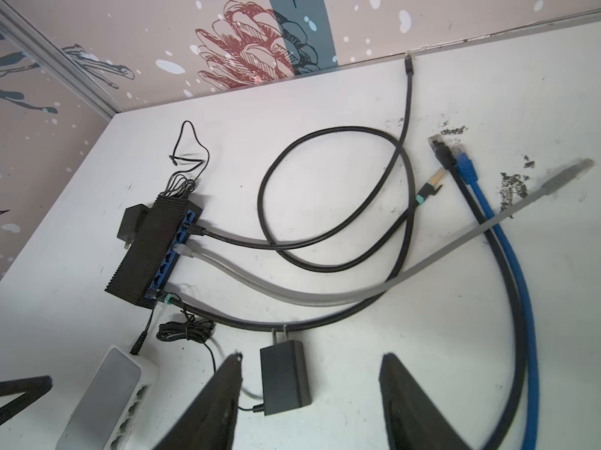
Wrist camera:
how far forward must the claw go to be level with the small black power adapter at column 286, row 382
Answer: 7.1 centimeters
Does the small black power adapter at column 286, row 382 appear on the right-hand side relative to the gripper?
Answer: no
